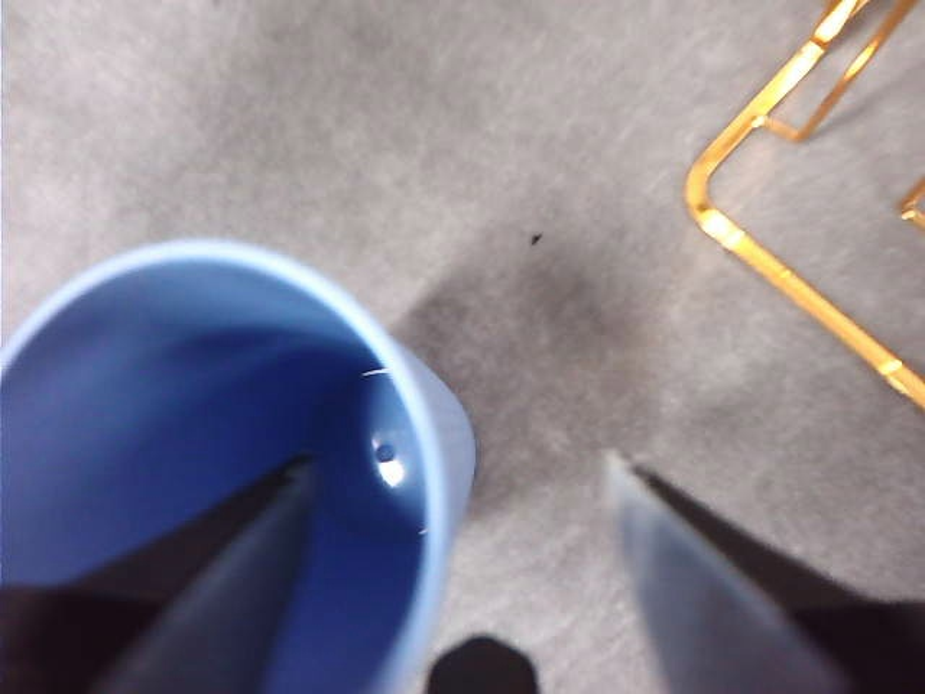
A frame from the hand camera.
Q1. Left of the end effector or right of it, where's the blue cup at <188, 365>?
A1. left

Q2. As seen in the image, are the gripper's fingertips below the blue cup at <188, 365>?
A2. Yes.

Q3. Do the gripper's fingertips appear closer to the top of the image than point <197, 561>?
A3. Yes.

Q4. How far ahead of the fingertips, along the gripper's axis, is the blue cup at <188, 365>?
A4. It's 1.5 cm.

